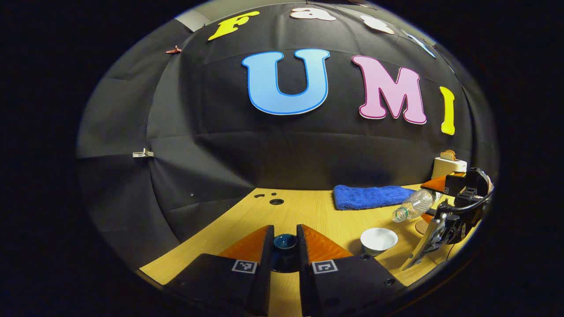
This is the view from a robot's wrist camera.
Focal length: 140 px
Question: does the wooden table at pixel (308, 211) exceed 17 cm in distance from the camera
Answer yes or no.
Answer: yes

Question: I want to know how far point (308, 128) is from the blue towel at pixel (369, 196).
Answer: 36.1 cm

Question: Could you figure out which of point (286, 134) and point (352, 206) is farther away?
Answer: point (286, 134)

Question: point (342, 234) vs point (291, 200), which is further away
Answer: point (291, 200)

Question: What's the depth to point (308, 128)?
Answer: 46.0 cm

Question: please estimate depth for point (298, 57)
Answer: 36.5 cm

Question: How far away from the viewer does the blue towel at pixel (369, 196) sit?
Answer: 42.8 cm

